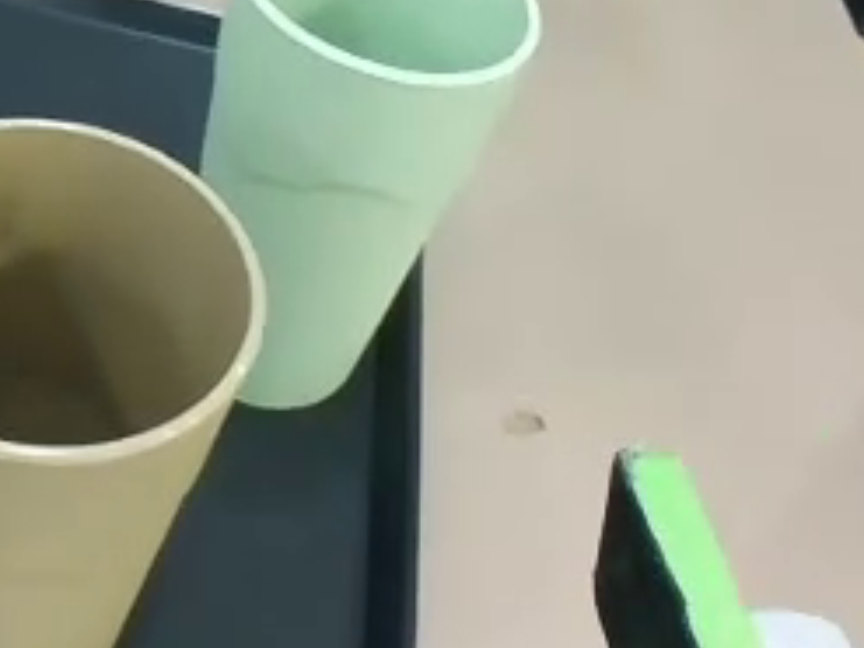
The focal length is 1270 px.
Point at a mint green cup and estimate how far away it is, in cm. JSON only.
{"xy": [379, 110], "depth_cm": 31.6}
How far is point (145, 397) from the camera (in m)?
0.305
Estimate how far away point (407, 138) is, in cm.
32.5
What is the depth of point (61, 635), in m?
0.278
